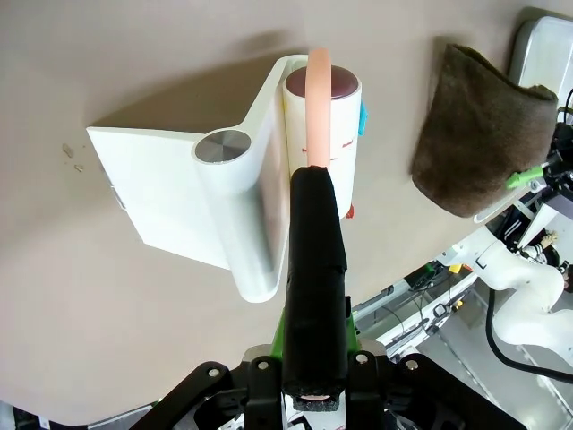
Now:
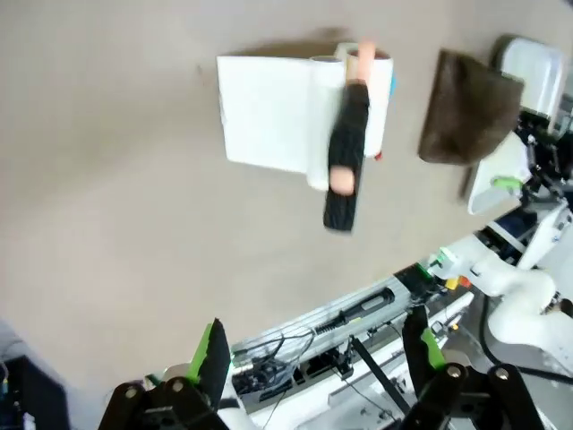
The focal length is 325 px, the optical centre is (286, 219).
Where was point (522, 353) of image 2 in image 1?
hidden
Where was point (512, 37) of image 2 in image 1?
[536, 15]
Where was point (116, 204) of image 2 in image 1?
[37, 301]
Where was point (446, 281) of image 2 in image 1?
[449, 267]
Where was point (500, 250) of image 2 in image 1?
[507, 214]
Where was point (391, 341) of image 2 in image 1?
[391, 328]
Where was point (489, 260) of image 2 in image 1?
[497, 252]
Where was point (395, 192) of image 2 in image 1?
[382, 218]
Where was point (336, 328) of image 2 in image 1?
hidden
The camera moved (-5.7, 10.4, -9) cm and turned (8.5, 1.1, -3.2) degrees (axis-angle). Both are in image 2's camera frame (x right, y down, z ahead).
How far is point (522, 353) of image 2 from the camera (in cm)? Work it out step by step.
Match in image 1: hidden, so can't triangulate
Depth by eye ≈ 255.3 cm
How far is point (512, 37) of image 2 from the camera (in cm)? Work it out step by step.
Match in image 1: (536, 15)
Lens distortion: too large to triangulate
Depth by eye ≈ 38.8 cm
